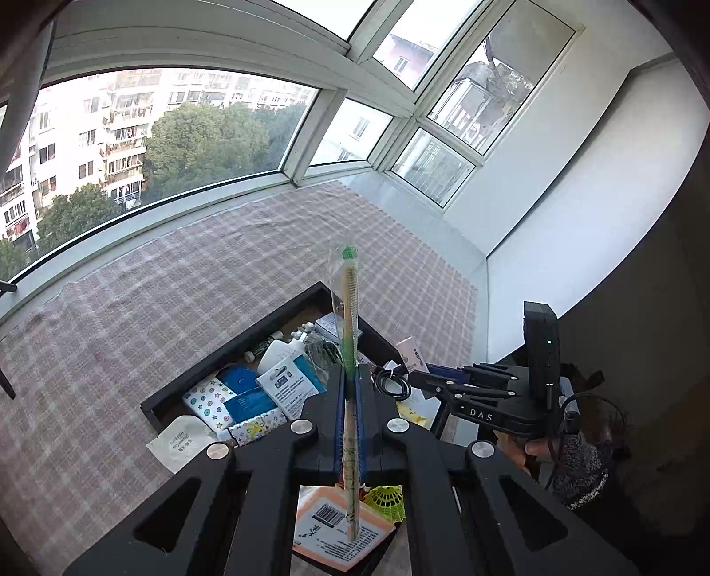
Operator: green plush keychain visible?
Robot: No.
Operator: Need to know the nearer one: the long thin stick at (351, 310) or pixel (424, 156).
Robot: The long thin stick at (351, 310).
Operator: Locate the tray and estimate the distance from the camera (mm).
Robot: (249, 337), 336 millimetres
Operator: Quick one: depth of pixel (191, 220)? No need to be exact.
Robot: 473 millimetres.
